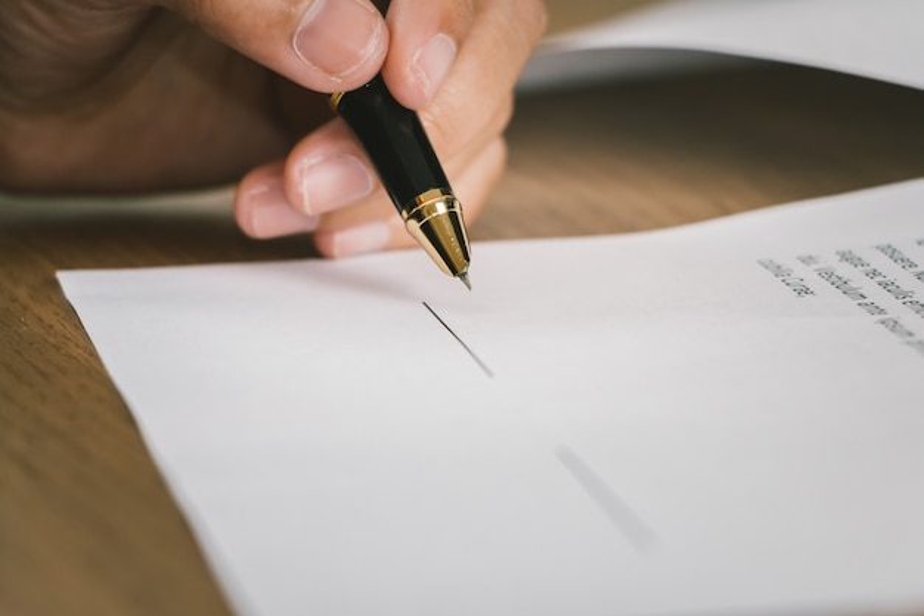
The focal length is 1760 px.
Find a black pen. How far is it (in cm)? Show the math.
Location: (409, 173)
Edge pixels: (359, 87), (470, 288)
Size in the image = √((470 − 359)² + (288 − 87)²) = 230 px
Actual size ≈ 4.1 cm
Distance from the camera = focal length × actual size / size in the image = 1760 × 4.1 / 230 = 31.4 cm
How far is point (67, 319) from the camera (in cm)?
29.9
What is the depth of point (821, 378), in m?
0.276
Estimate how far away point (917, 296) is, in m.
0.306
